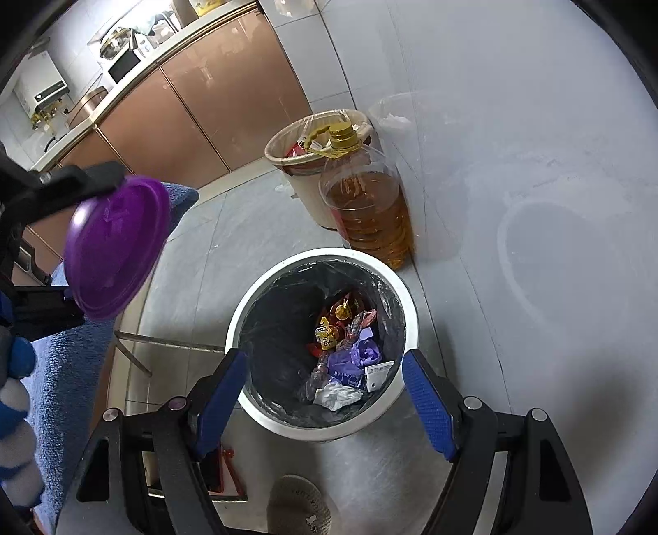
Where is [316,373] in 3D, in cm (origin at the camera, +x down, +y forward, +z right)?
(15.1, 42.0, -1.4)

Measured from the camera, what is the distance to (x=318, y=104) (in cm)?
67.3

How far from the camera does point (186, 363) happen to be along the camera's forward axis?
680mm

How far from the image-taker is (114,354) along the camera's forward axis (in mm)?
751

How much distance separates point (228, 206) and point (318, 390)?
93.2cm

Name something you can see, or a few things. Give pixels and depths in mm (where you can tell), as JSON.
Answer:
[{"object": "white trash bin", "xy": [401, 296], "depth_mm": 278}, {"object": "slipper", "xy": [298, 510]}, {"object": "blue towel", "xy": [62, 371]}, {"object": "beige bin", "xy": [288, 165], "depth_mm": 514}]

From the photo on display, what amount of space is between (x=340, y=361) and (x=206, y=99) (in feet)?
3.38

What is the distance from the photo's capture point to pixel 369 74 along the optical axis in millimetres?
308

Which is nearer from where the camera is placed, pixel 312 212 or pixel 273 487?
pixel 273 487

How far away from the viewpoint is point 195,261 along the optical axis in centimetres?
91.8

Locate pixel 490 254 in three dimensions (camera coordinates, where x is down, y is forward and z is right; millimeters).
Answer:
(-23, 161, 126)

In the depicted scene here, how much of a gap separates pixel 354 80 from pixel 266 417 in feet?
2.36

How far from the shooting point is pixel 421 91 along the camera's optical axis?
16.3 centimetres

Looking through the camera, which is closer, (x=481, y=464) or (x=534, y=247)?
(x=481, y=464)

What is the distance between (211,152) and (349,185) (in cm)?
80.8

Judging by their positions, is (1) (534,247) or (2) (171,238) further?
(2) (171,238)

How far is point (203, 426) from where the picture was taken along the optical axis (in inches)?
2.61

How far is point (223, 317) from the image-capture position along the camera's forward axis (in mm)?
716
